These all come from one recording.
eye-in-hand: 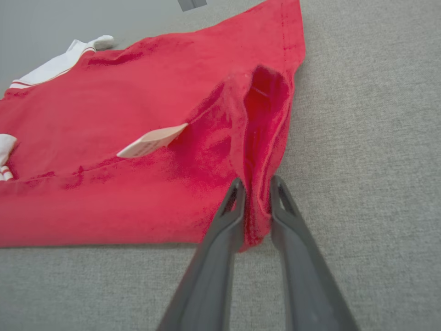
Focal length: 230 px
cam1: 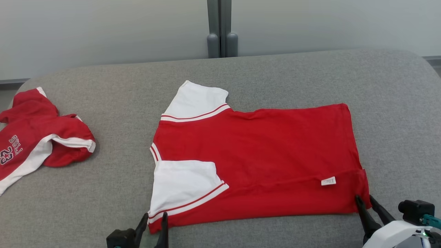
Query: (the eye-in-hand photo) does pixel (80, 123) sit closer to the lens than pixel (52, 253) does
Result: nope
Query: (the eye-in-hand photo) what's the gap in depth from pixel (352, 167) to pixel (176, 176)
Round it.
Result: ~0.04 meters
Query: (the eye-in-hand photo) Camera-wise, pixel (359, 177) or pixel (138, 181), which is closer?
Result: pixel (359, 177)
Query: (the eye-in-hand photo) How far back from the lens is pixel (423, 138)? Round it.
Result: ~0.12 meters
